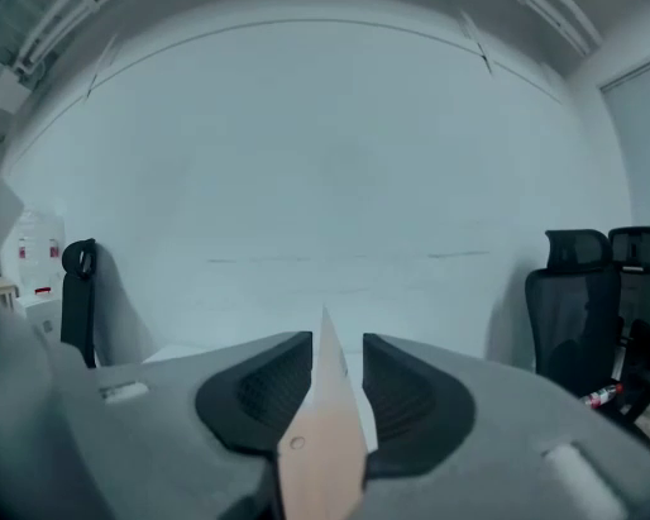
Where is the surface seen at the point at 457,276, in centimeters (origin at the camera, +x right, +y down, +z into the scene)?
(46.4, 6.9, 58.9)

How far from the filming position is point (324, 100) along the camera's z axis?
1.744 ft

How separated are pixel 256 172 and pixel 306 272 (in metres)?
0.357

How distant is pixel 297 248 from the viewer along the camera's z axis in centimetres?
57.9

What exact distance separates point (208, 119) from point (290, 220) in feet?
1.666

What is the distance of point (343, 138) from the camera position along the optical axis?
1.792 feet

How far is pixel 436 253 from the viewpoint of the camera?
582mm

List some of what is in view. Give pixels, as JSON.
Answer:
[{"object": "cover", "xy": [320, 456]}]

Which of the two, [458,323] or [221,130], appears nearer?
[221,130]

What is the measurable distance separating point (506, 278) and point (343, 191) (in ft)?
2.447

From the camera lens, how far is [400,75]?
0.517 meters

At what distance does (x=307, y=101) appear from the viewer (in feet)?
1.745

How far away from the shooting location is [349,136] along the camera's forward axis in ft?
1.790

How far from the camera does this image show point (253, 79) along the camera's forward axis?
518 millimetres

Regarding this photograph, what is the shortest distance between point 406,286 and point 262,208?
0.524m

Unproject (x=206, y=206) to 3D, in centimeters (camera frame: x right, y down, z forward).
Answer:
(-39.3, -16.6, 56.4)
